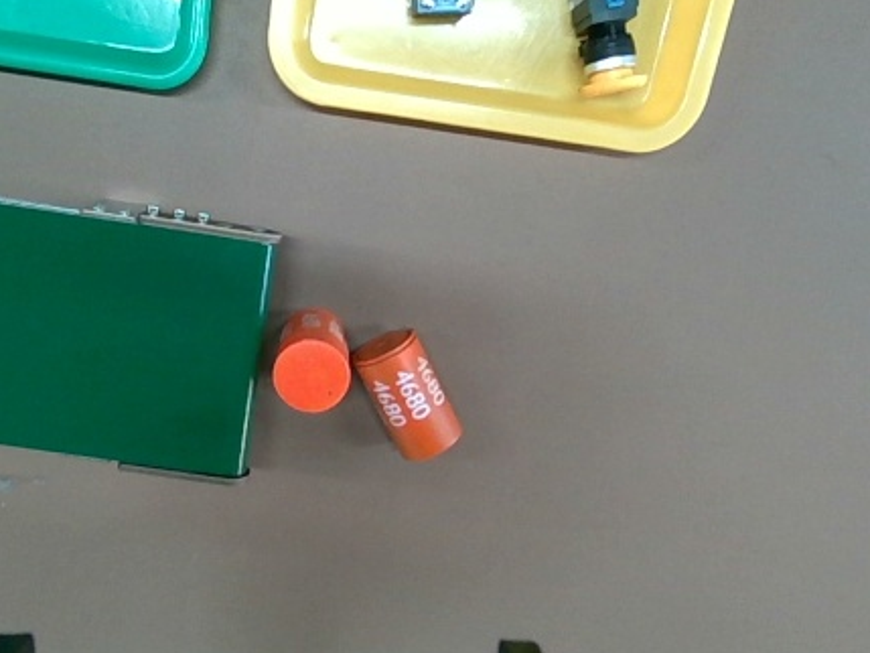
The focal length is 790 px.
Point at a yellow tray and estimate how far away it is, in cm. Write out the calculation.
Location: (341, 88)
Edges: (270, 19), (729, 19)
Span in pixels = 729 - 270 = 459 px
Real span ≈ 26.8 cm
Distance = focal length · real span / span in pixels = 790 · 26.8 / 459 = 46.1 cm
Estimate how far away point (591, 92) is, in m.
0.468
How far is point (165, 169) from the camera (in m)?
0.507
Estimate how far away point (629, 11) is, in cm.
44.4
